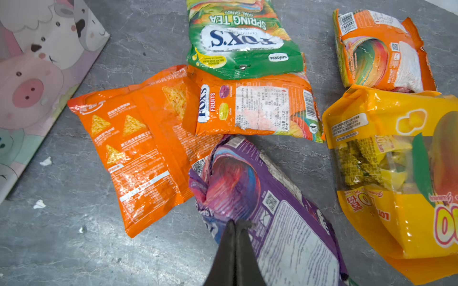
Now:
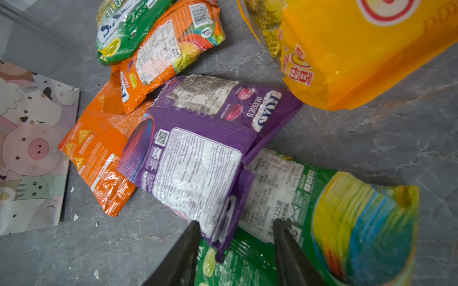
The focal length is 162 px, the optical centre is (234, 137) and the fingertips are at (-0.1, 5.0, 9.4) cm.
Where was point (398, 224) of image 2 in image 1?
out of view
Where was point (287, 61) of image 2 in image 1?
[354, 192]
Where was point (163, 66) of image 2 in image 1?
[266, 127]
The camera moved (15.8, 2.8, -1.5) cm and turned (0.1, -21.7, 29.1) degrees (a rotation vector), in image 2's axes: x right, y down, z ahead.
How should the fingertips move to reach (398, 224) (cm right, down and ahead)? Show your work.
Match in image 1: out of view, so can't triangulate
Depth by eye ~ 8.7 cm
Right of the camera ~ 8.8 cm
Down from the camera ~ 4.4 cm
Offset = (right, down, depth) - fingertips = (8.8, 4.4, 8.7) - (-0.1, 5.0, 9.4) = (8.9, -0.6, -0.7) cm
Between the fingers? no
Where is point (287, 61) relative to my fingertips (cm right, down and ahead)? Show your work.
Match in image 1: (354, 192)
Lens distortion: small
Without the rotation = (354, 192) rotated by (-0.1, 21.7, -29.1) degrees = (517, 100)
Disparity in x = 517 - 287 = 230 px
Pixels from centre = 517 - 234 = 283 px
Depth = (focal length * move right - pixels from centre * move ahead) / disparity = (162 * 15.8 - 283 * (-1.5)) / 230 = (2559.6 - (-424.5)) / 230 = 2984.1 / 230 = 13.0 cm
Right of the camera ~ 4.2 cm
Down from the camera ~ -5.7 cm
Offset = (right, down, depth) - fingertips = (4.2, -5.7, 13.0) - (-0.1, 5.0, 9.4) = (4.3, -10.7, 3.6) cm
Between the fingers? no
